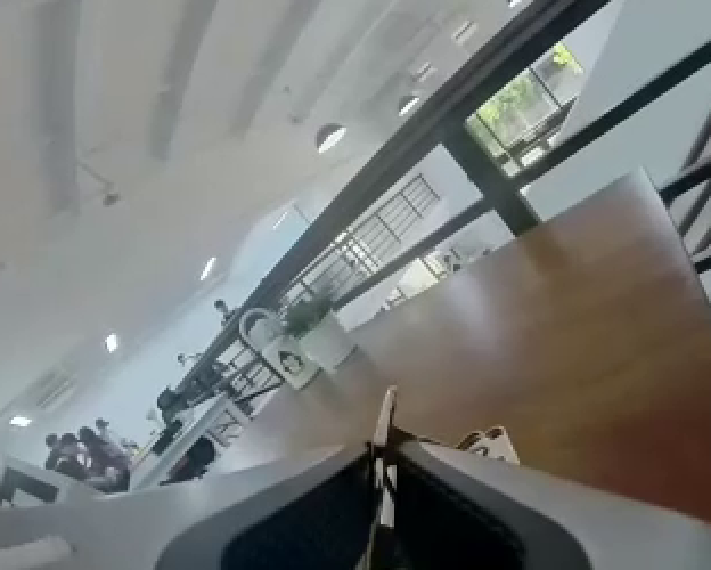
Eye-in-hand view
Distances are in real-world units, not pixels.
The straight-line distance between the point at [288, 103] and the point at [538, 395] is 223.0 inches.
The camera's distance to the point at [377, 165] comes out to 29.2 inches.
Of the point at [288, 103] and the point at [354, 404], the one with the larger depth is the point at [288, 103].
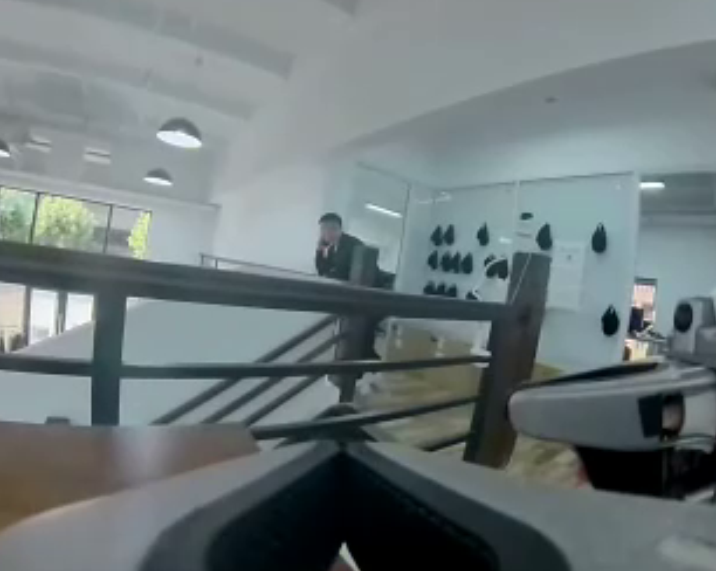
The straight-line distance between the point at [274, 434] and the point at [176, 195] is 230.2 inches.
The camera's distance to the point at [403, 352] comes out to 160.7 inches.
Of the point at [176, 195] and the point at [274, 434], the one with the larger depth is the point at [176, 195].
